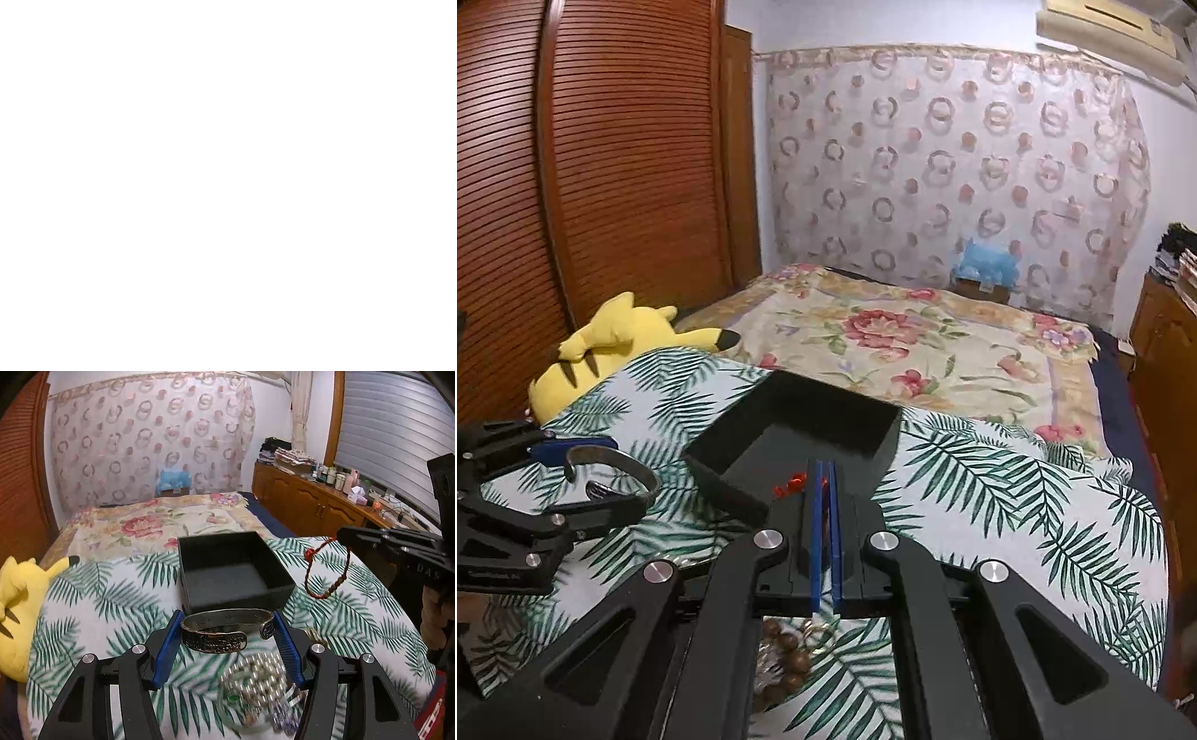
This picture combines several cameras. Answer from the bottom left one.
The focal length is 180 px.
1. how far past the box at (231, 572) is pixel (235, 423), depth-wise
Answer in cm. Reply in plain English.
Estimated 136.7 centimetres.
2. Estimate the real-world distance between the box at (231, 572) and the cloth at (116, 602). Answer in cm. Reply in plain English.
About 18.7 centimetres.
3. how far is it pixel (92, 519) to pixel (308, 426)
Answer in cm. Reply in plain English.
Looks like 231.0 centimetres.
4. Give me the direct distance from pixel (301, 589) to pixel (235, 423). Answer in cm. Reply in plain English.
I'd say 207.8 centimetres.
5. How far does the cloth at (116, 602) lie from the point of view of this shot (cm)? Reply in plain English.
That's 22.2 centimetres.
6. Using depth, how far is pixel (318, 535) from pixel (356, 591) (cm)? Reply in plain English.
My estimate is 123.5 centimetres.
